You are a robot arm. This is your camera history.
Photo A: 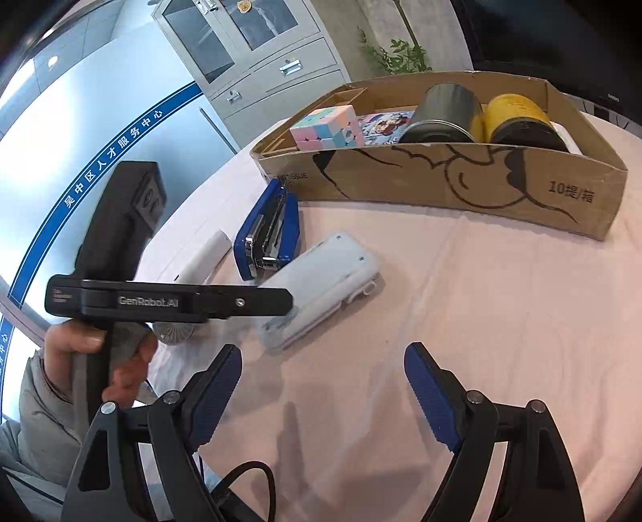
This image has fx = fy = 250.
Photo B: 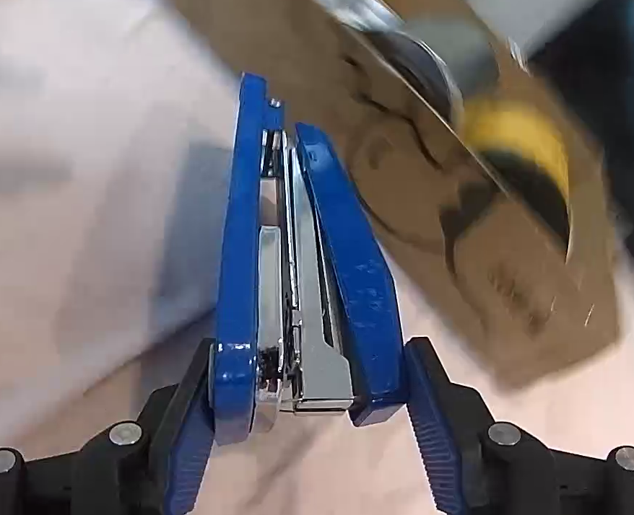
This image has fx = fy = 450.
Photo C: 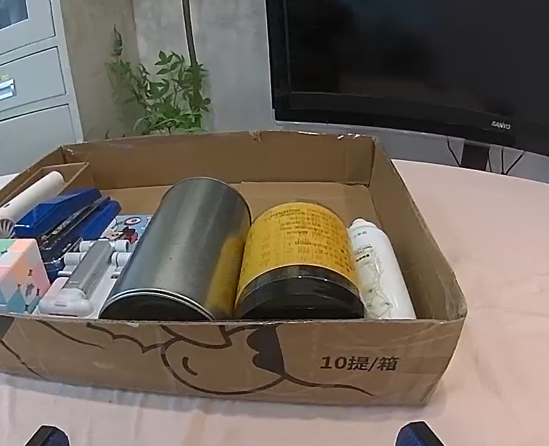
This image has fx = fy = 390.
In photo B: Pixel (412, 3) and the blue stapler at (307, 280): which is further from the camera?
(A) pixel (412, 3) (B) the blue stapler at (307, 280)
A

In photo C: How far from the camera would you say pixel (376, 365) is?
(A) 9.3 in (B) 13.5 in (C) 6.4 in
A

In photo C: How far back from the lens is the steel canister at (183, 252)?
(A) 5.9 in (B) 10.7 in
B

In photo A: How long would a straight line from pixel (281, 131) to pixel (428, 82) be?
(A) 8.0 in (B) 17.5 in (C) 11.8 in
C

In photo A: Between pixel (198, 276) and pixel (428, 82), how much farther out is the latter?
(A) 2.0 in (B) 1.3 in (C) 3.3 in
A

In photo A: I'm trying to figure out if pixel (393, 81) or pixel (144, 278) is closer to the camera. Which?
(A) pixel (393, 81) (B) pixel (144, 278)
A

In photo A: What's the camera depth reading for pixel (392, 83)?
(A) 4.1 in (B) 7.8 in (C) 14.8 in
C

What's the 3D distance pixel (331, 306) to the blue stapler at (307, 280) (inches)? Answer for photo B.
0.4 in.

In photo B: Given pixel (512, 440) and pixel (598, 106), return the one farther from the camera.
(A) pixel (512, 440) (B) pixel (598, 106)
B

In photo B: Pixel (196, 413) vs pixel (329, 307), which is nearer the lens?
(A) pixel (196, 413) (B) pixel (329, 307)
A

